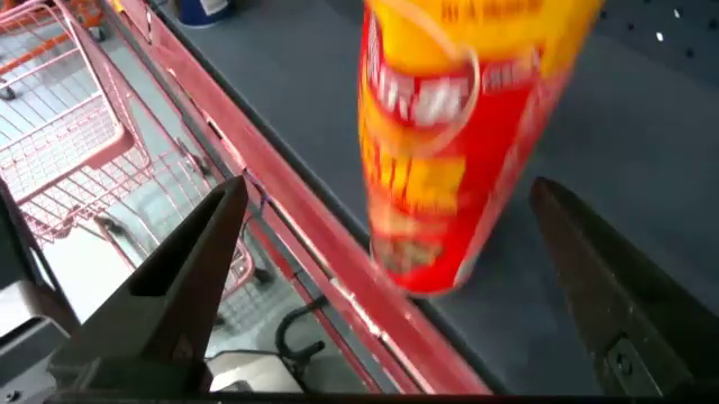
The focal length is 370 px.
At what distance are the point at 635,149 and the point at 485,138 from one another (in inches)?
8.56

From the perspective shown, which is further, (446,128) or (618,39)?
(618,39)

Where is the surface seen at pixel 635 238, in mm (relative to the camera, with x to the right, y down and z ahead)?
(166, 21, 222)

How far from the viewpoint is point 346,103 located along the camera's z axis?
0.966 ft

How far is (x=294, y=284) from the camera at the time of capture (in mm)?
1070

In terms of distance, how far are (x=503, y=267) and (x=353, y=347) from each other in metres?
0.855

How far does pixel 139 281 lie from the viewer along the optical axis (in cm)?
8.0

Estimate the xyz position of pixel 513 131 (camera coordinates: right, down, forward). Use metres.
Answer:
(0.043, -0.020, 0.102)

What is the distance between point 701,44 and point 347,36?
273 mm

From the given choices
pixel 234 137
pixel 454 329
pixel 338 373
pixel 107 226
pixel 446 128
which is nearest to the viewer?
pixel 446 128

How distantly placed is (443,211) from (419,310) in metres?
0.102

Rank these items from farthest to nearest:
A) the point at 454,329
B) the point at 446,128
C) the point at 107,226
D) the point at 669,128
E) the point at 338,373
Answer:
1. the point at 107,226
2. the point at 338,373
3. the point at 669,128
4. the point at 454,329
5. the point at 446,128

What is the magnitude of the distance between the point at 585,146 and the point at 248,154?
10.13 inches

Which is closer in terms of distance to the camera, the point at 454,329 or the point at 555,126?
the point at 454,329

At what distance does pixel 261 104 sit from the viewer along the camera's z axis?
11.73 inches

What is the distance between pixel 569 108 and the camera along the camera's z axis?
0.910 feet

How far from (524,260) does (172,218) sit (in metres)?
1.331

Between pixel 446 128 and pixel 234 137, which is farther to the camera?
pixel 234 137

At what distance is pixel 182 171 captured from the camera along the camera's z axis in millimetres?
1385

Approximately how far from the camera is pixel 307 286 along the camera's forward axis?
1.063 meters

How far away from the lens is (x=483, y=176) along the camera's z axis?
0.377 ft

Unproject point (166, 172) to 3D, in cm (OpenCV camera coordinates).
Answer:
(-72.8, -11.8, 139.1)

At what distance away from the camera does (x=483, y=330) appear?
0.200m
